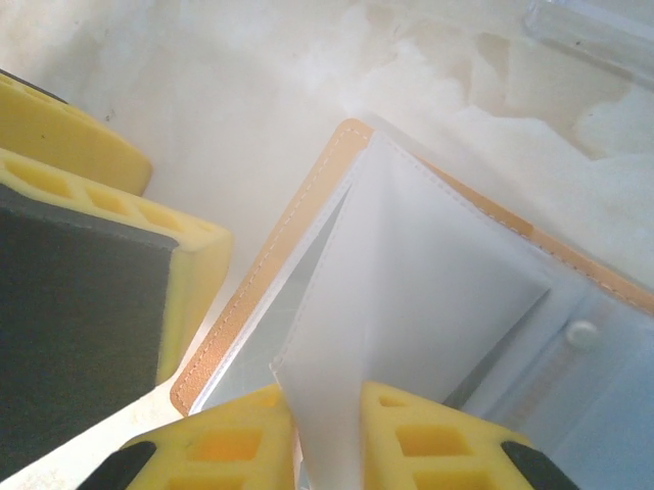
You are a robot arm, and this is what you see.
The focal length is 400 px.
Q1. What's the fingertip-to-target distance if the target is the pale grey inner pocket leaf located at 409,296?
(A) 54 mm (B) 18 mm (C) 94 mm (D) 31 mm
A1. D

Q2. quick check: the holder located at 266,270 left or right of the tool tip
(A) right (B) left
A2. B

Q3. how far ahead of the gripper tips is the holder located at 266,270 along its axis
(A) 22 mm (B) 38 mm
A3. B

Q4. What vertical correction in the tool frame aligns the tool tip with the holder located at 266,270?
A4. 14 mm up

